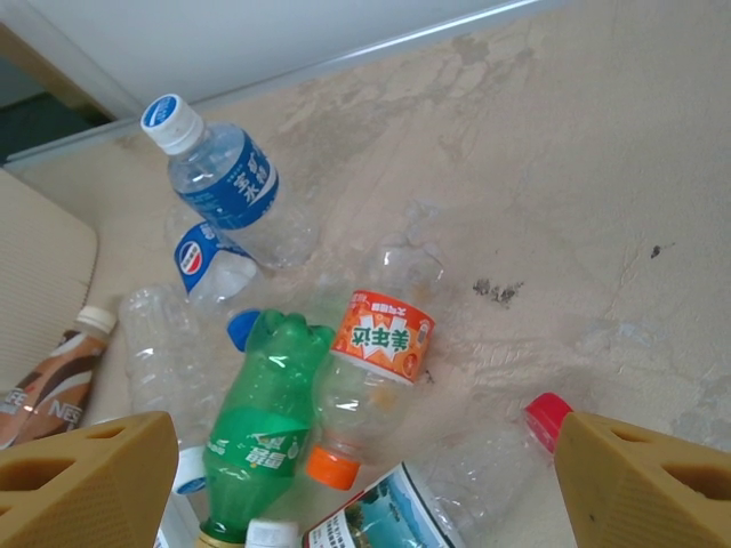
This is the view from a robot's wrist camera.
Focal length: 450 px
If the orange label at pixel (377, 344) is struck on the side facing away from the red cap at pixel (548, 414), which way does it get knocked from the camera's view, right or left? Right
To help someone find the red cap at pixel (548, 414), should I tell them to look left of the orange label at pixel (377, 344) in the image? No
